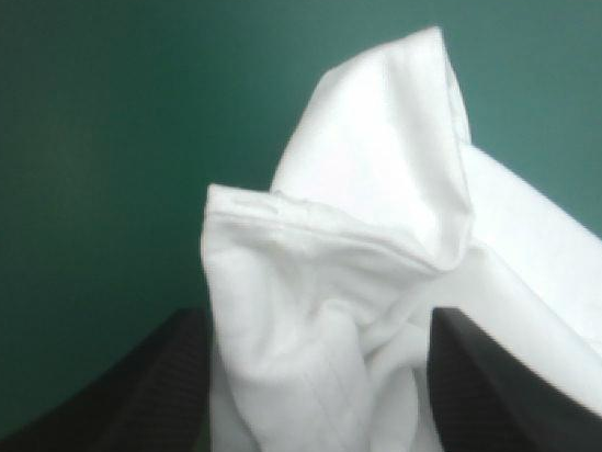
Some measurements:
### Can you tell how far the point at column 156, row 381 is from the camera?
3.5 in

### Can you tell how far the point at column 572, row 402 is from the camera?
3.2 in

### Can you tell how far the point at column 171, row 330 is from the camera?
4.1 in

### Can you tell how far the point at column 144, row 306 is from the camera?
7.3 in

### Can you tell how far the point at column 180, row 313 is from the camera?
4.5 in

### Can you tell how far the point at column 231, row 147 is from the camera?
7.4 in

